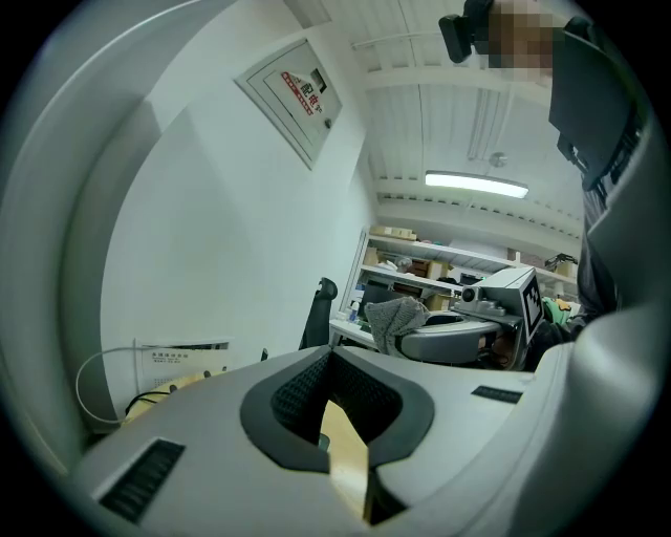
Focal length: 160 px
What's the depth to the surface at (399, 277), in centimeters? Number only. 190.9
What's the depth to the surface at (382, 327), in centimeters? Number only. 13.8
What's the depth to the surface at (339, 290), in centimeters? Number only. 183.8
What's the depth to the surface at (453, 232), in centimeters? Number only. 234.4
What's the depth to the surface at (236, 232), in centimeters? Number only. 45.2
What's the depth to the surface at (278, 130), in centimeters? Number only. 46.8
